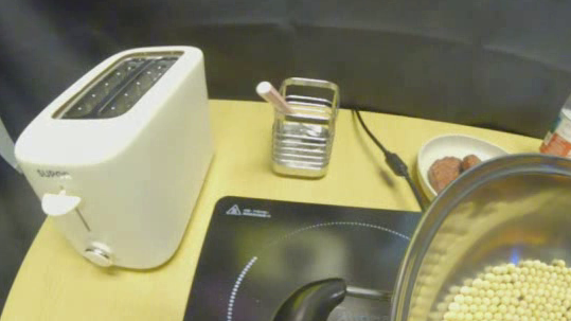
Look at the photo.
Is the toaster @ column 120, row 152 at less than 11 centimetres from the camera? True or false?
False
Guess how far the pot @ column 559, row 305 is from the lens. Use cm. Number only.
15.1
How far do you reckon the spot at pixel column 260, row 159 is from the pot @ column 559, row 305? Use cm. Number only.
39.9
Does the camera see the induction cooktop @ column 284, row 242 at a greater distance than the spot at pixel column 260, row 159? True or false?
False
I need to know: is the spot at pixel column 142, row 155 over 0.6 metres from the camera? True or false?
False
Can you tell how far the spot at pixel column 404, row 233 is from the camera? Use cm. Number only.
30.6
